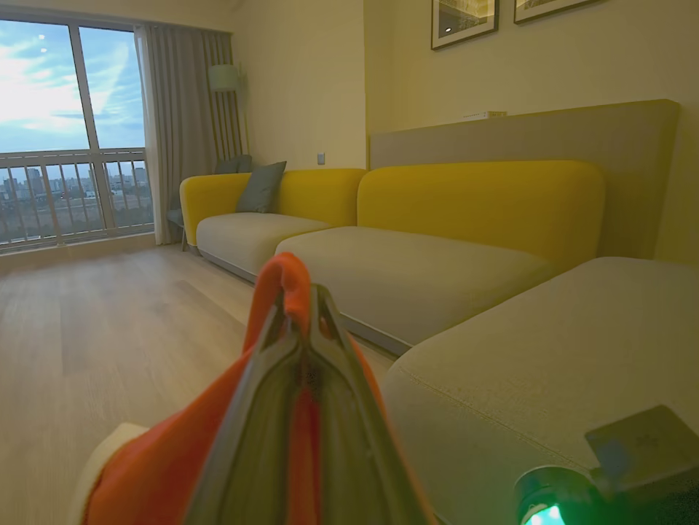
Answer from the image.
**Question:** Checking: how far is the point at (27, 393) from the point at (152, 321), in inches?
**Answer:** 23.9 inches

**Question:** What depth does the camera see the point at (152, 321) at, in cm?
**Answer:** 168.8 centimetres

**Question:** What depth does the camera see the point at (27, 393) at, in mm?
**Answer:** 1121 millimetres

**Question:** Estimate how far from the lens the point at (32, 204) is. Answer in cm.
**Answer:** 287.3 centimetres

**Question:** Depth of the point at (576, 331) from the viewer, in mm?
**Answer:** 737 millimetres

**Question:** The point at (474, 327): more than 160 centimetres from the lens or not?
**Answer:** Nope

